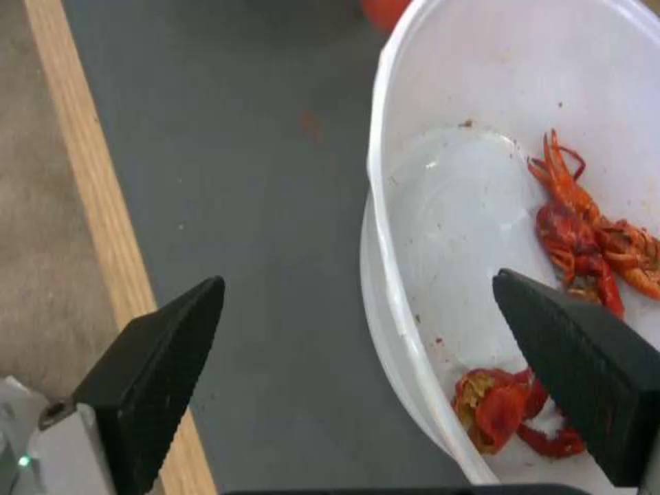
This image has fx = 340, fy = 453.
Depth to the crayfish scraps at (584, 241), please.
227mm.

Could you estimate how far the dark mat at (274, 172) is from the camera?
224mm.

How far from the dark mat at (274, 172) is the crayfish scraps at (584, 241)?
215mm.

